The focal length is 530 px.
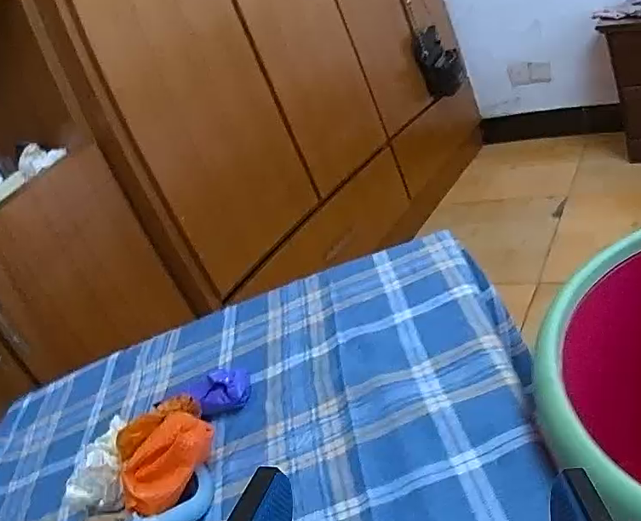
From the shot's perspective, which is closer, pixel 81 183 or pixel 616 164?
pixel 81 183

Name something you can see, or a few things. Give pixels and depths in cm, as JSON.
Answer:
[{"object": "wooden wardrobe", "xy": [233, 14], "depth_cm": 109.6}, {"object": "orange bag", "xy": [161, 457], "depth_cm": 27.5}, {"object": "light blue curved tube", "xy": [174, 517], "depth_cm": 27.0}]

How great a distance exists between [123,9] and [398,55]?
40.08 inches

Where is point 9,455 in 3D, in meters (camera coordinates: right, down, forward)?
(-0.348, 0.187, 0.470)

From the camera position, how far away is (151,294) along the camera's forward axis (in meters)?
1.011

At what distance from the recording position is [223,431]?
35.4 cm

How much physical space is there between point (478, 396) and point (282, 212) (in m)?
0.962

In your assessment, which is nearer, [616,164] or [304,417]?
[304,417]

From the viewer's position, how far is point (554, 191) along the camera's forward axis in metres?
1.646

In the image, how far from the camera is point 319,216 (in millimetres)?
1309

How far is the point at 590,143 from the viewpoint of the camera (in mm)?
1871

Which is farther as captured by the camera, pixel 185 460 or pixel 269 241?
pixel 269 241

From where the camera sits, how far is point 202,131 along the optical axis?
1033 mm

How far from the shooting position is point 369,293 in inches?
16.94

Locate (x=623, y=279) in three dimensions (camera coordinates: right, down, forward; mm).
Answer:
(189, 8, 292)

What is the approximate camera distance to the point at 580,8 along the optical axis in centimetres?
170.2

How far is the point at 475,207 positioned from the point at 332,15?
2.684 ft

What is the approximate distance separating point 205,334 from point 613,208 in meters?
1.371
